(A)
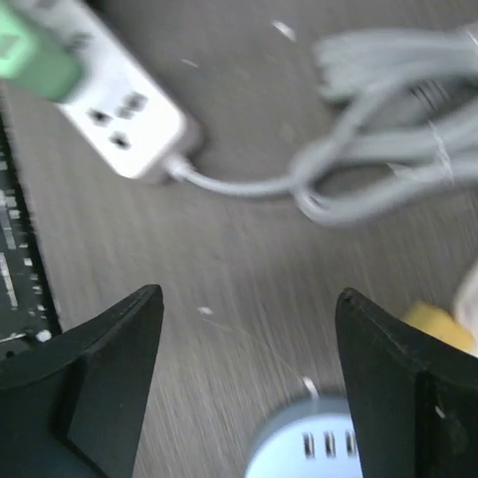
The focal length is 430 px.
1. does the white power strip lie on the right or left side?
Left
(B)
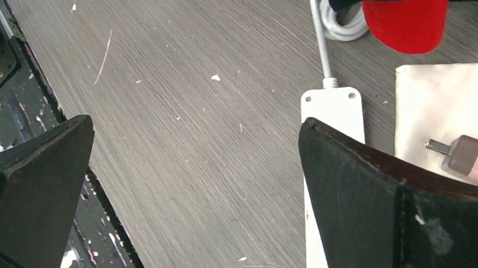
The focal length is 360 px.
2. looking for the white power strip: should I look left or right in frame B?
Right
